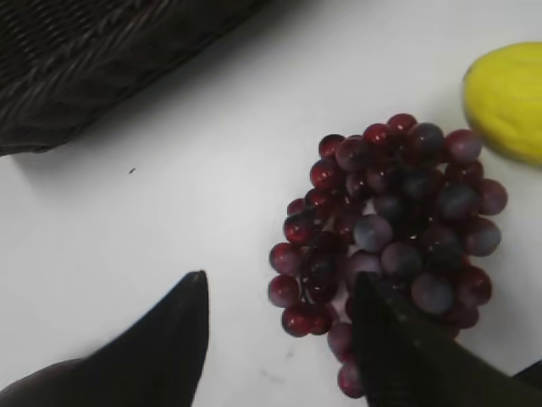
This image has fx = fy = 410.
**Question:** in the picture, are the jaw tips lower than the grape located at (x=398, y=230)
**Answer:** Yep.

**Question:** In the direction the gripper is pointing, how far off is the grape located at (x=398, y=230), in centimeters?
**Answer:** Around 10.4 centimeters.

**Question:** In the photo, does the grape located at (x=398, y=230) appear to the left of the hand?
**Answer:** Nope.

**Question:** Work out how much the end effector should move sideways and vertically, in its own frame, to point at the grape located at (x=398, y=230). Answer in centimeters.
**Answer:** 6.5 centimeters right; 2.7 centimeters down.

